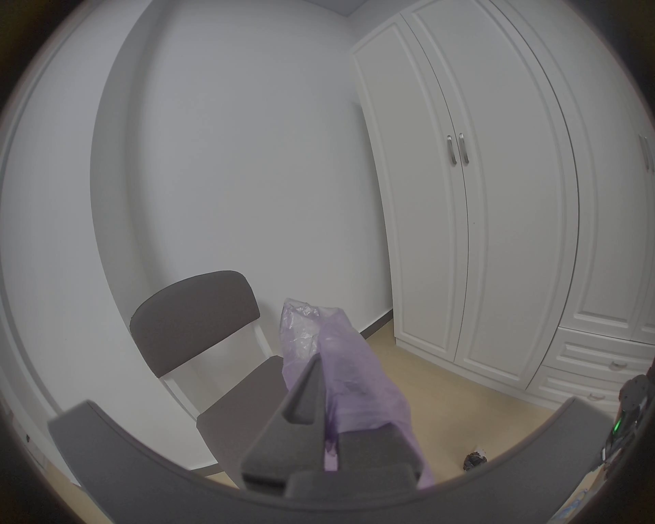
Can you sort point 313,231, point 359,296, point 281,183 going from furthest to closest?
1. point 359,296
2. point 313,231
3. point 281,183

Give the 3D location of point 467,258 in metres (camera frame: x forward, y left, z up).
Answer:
(0.574, -0.546, 0.016)

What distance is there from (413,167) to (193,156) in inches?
35.46

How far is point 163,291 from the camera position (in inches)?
14.16

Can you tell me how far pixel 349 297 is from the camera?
106.4 cm

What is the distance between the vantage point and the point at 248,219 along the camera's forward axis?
0.70 m

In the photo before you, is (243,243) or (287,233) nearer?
(243,243)

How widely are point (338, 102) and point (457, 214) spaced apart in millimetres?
972

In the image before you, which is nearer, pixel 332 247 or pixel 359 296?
pixel 332 247

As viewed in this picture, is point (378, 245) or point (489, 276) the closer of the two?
point (489, 276)

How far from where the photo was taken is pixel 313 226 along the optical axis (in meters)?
0.88

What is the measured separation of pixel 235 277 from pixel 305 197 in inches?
20.27

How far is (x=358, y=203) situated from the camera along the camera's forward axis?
40.38 inches

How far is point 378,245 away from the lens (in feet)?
3.82

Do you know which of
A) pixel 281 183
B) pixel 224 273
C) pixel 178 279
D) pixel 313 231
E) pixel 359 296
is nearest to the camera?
pixel 224 273

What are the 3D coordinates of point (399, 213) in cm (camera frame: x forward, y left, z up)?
(77.4, -34.2, 23.1)

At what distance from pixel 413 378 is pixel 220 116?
5.202 ft

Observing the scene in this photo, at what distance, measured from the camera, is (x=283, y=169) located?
75.7cm

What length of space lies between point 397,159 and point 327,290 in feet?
2.43

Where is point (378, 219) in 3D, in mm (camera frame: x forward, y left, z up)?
(1142, -350, 293)

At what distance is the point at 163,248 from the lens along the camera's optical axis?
522 millimetres

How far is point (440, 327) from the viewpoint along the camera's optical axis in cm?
75.0

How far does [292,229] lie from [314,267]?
0.23 m
